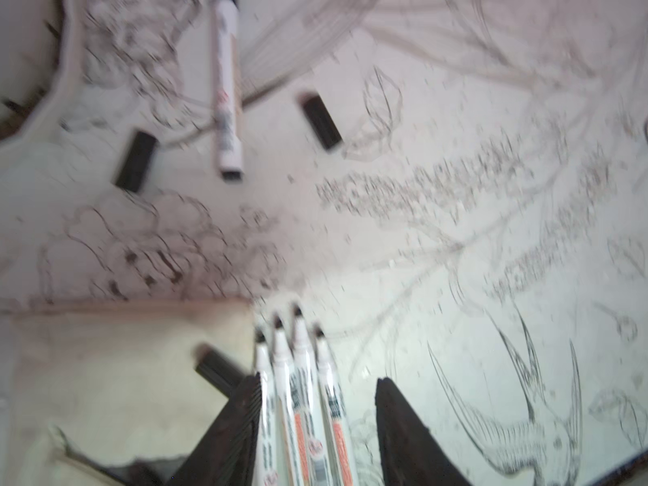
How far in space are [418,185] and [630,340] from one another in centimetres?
23.2

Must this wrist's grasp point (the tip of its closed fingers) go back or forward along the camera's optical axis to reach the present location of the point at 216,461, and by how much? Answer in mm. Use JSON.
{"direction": "back", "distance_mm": 37}

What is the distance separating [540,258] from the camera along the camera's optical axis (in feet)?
0.741

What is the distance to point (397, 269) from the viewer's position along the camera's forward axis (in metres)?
0.200

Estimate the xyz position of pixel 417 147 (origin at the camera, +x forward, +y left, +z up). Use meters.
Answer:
(0.203, -0.069, 0.067)

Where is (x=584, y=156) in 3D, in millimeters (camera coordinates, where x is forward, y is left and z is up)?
(236, -220, 69)

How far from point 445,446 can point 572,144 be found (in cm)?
25.0

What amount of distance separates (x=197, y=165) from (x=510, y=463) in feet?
1.016

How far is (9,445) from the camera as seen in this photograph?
14.9 centimetres

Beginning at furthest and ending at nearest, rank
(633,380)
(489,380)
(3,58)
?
(633,380)
(489,380)
(3,58)

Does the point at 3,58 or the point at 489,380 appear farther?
the point at 489,380

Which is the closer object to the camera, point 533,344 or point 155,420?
point 155,420

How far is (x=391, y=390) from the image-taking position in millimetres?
81

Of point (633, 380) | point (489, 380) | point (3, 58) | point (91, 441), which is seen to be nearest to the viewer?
point (3, 58)

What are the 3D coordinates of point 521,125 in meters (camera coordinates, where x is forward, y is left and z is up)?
(0.223, -0.159, 0.089)

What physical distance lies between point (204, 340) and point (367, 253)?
11.8cm

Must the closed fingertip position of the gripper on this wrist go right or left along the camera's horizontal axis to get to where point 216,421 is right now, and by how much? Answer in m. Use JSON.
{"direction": "left", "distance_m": 0.024}

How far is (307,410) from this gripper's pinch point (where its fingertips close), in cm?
9.4

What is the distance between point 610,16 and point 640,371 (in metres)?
0.290

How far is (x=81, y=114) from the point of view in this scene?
0.518 feet

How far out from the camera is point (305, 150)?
18.6cm

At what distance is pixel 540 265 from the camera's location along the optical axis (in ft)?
0.741

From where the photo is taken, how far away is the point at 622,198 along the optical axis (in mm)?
244

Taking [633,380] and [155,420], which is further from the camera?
[633,380]

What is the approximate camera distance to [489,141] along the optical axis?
21.6 cm

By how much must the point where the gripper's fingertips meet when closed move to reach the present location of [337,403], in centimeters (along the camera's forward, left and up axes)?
(8.7, -1.1, -5.0)

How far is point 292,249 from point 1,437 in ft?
0.625
